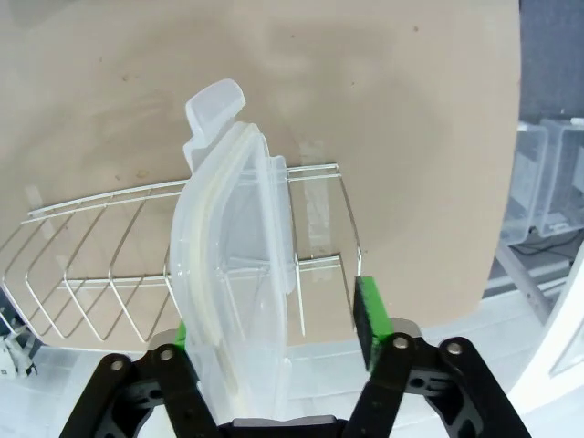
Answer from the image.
So how far away from us is the spot at pixel (526, 246) in this picture?
Options: 485 mm | 687 mm | 1377 mm | 972 mm
1377 mm
Kindly provide the distance between the spot at pixel (41, 114) and the spot at pixel (114, 192).
Options: 47 mm | 104 mm | 70 mm | 154 mm
104 mm
depth from camera for the spot at pixel (392, 406)
Options: 17 mm | 74 mm | 36 mm | 8 mm
74 mm
Estimate how far from the lens the spot at pixel (335, 274) is.
Options: 137 mm | 63 mm | 296 mm | 640 mm
296 mm
how much further is the spot at pixel (534, 237) than the spot at pixel (41, 114) from the cam
Options: 502 mm | 1097 mm
1097 mm
How much distance separates the camera from the spot at pixel (114, 192)?
Options: 257 mm | 173 mm | 382 mm | 117 mm
257 mm
Now find how far the spot at pixel (526, 246) is from the spot at pixel (335, 274).
Options: 3121 mm | 1551 mm
1551 mm
What's the z-distance of the spot at pixel (151, 117) from the camera?
Options: 147 mm | 228 mm
228 mm
